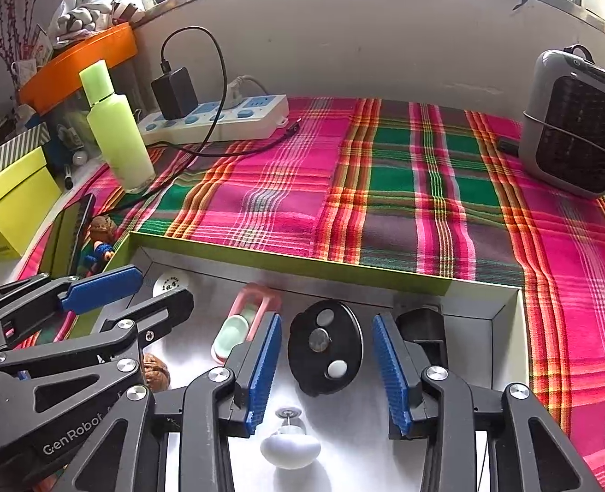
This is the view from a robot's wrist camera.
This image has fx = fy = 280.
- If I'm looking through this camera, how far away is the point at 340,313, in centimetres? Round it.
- Approx. 13 centimetres
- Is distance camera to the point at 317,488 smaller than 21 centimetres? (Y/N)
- Y
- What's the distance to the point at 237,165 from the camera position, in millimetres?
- Approx. 264 millimetres
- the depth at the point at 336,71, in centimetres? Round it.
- Approx. 39 centimetres
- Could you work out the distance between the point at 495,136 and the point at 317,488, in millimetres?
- Approx. 362 millimetres
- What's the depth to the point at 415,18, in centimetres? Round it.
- Approx. 29 centimetres
